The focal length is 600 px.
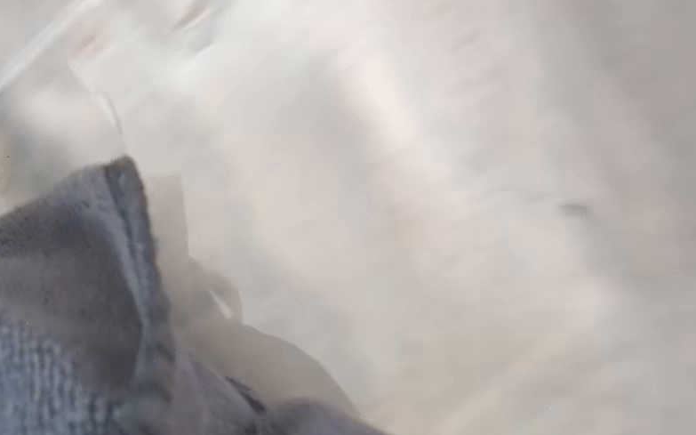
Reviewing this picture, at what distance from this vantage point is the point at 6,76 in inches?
5.35

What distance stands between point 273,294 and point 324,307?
1.2cm

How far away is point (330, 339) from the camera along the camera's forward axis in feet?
0.465

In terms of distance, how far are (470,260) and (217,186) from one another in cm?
5.9

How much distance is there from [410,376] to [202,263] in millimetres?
53

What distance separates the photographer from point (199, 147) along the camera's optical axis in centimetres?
14.3

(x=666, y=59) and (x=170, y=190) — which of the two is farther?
(x=666, y=59)

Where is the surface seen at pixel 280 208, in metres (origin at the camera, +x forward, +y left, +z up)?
(0.144, 0.016, 0.002)

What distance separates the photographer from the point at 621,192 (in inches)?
6.31

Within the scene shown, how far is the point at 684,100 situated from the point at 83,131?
0.434 ft

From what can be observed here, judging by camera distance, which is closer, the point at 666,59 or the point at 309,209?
the point at 309,209

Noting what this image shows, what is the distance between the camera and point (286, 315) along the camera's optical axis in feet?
0.461

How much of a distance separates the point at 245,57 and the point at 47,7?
0.166 ft

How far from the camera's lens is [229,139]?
145 mm

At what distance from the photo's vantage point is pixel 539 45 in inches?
6.38

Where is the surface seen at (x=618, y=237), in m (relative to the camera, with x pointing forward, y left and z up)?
(0.159, -0.054, -0.006)

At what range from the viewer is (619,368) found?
154mm

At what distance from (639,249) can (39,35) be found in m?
0.144

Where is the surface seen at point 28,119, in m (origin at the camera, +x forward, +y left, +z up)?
(0.135, 0.077, 0.024)

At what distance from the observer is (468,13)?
0.160 metres
